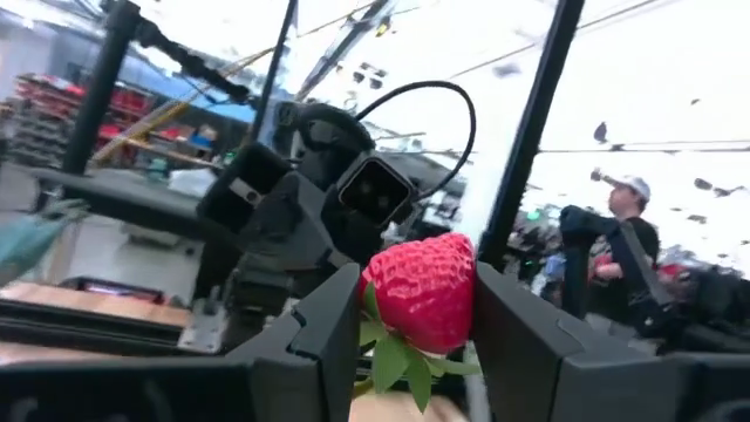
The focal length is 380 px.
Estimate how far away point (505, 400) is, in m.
0.078
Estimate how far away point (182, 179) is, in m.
1.017
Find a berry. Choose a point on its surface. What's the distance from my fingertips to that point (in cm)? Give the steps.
Where the fingertips would meet: pixel (413, 280), depth: about 11.0 cm
Berry: pixel (420, 274), depth: about 9.4 cm
Ahead = object depth - fingertip depth = 9.4 - 11.0 = -1.6 cm
Right of the fingertips: about 0.0 cm
Down from the fingertips: about -0.4 cm
Total distance = sqrt(ahead^2 + right^2 + down^2) = sqrt((-1.6)^2 + 0.0^2 + (-0.4)^2) = 1.6 cm
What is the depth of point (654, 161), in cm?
356.1
